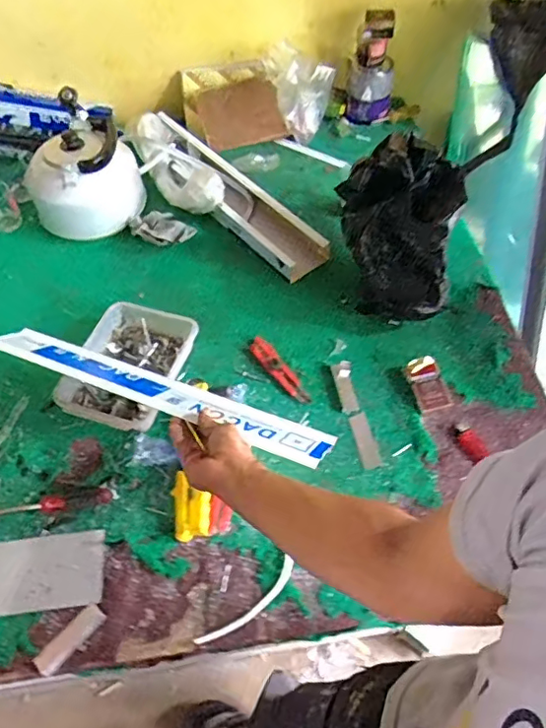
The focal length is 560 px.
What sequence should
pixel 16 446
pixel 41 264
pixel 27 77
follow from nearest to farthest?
pixel 16 446 → pixel 41 264 → pixel 27 77

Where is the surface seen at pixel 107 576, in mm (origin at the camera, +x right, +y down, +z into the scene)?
(-226, 292, 770)

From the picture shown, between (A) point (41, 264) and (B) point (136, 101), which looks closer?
(A) point (41, 264)

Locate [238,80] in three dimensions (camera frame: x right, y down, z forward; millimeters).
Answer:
(-81, -663, 1321)

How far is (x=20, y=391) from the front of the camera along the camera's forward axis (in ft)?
3.12

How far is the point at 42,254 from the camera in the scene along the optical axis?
45.57 inches

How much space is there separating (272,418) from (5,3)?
3.647 ft

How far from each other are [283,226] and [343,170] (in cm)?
26.9

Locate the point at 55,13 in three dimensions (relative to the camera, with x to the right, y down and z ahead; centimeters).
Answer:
(-47.5, -76.8, 124.4)

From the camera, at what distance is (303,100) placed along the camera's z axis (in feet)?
4.23

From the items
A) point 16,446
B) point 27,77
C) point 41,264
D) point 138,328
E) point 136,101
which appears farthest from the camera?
point 136,101

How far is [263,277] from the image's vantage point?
109.7 centimetres

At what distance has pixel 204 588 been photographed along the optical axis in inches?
29.82

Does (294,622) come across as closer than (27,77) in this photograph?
Yes

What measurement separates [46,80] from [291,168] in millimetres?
639

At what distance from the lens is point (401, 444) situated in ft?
2.85

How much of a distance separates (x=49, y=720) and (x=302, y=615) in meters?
0.80

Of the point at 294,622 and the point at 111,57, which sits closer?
the point at 294,622

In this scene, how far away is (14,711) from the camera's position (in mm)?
1163

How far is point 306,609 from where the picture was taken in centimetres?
73.3

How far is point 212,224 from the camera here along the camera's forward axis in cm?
117.9

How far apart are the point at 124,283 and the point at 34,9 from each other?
2.189 ft

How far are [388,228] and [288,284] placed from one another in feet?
0.80
